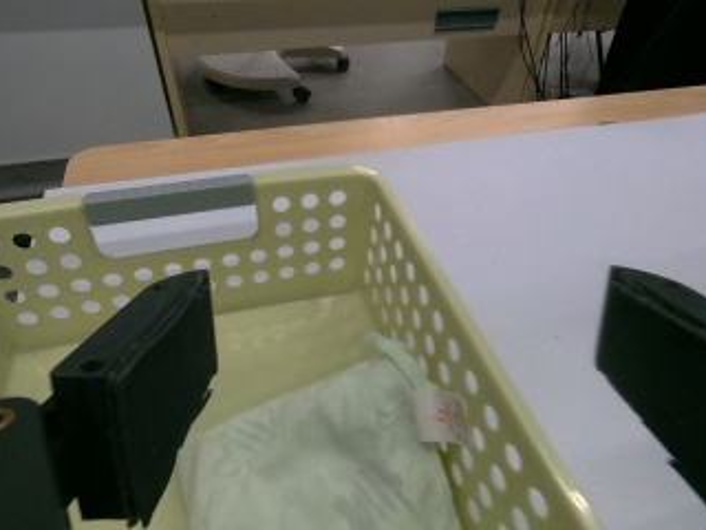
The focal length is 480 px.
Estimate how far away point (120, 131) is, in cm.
130.1
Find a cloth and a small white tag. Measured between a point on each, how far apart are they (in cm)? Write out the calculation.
Cloth: pixel (318, 462), depth ≈ 19.6 cm
Small white tag: pixel (437, 405), depth ≈ 19.7 cm
Offset across the image ≈ 5.4 cm
Depth offset = 19.7 − 19.6 = 0.1 cm
Total distance = √(offset across the image² + depth offset²) = √(5.4² + 0.1²) = 5.4 cm
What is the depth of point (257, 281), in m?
0.28
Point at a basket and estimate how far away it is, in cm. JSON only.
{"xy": [5, 283], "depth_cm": 22.7}
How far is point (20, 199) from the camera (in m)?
1.31
